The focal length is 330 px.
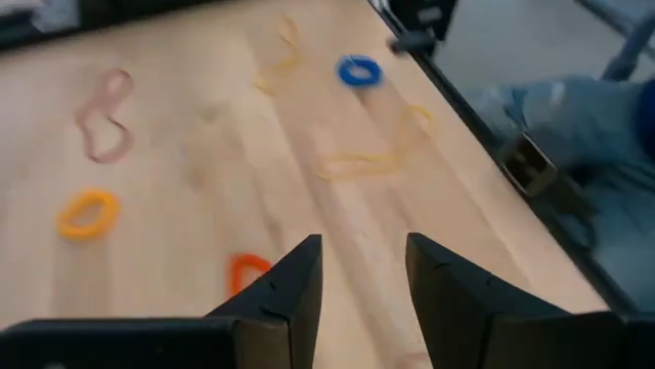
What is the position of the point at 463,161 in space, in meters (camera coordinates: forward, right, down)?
(0.334, 0.135, -0.027)

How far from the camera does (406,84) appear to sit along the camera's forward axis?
391 mm

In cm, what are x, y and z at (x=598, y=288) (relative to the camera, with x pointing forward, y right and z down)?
(26.8, 21.9, 8.2)

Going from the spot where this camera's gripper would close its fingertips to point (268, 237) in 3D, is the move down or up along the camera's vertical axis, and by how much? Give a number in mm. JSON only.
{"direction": "down", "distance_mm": 25}

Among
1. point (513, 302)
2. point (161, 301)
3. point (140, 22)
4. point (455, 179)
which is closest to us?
point (513, 302)

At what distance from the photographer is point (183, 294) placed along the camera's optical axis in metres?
0.28

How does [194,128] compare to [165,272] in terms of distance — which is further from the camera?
[194,128]

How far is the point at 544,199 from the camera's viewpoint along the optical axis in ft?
0.97

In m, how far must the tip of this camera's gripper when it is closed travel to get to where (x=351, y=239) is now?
0.19

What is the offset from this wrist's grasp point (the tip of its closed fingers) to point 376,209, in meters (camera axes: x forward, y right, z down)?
(0.200, 0.033, 0.001)

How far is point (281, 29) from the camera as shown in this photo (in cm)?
45.1

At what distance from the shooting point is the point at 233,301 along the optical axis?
2.54 inches

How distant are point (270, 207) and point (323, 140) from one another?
93mm

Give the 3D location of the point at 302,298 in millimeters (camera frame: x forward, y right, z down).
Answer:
(70, -6, 23)

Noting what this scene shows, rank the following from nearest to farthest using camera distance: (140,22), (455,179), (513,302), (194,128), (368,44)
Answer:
(513,302) < (455,179) < (194,128) < (368,44) < (140,22)

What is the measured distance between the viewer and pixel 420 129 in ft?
1.17

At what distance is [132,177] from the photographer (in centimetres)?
33.5

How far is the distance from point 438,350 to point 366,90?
343 millimetres

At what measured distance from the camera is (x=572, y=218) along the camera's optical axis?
28.3 cm

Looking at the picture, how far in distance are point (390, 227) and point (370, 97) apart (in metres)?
0.16

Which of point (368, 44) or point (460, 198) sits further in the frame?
point (368, 44)

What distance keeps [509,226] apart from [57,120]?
495mm

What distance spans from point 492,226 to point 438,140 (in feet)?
0.34

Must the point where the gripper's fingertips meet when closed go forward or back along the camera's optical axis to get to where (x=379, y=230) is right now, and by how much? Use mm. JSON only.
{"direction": "forward", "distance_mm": 190}

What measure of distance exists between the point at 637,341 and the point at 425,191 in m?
0.29

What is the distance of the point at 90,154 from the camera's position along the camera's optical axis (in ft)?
1.15

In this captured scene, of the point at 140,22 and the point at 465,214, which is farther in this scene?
the point at 140,22
